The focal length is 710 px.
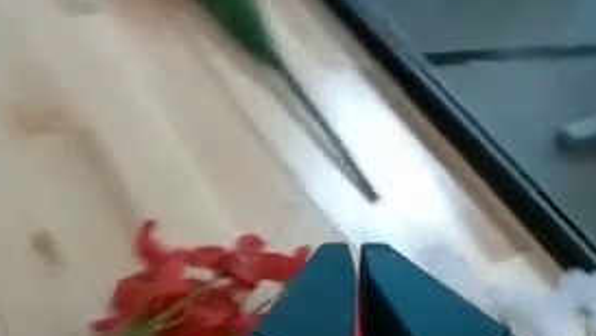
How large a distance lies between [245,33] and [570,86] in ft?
7.68

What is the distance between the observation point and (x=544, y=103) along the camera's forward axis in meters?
2.39

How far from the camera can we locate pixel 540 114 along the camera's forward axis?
2316 mm

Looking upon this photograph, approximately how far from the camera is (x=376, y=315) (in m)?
0.09

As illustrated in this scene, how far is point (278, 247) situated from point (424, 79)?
200mm

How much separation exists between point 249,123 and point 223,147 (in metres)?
0.03

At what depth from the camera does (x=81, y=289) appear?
300mm

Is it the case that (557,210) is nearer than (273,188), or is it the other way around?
(273,188)

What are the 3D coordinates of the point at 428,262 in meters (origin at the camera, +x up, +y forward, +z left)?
(-0.051, 0.387, -0.071)

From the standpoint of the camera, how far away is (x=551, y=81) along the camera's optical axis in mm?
2518

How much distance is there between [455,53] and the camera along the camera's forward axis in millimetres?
2405

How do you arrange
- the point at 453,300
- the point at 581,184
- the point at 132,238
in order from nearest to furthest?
the point at 453,300 < the point at 132,238 < the point at 581,184

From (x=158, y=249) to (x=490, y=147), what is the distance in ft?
0.86

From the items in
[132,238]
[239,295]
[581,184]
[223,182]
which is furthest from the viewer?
[581,184]

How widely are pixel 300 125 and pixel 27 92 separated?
0.512 feet

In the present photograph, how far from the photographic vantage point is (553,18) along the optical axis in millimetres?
2936

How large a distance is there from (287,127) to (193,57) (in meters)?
0.07

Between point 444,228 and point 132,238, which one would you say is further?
point 444,228

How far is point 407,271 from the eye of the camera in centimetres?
9.4

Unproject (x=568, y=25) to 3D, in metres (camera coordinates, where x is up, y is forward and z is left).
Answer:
(0.600, 2.955, -1.135)

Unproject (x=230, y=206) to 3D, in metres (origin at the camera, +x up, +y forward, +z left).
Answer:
(-0.019, 0.364, 0.034)

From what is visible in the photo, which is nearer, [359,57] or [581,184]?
[359,57]

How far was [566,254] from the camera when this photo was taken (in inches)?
16.65
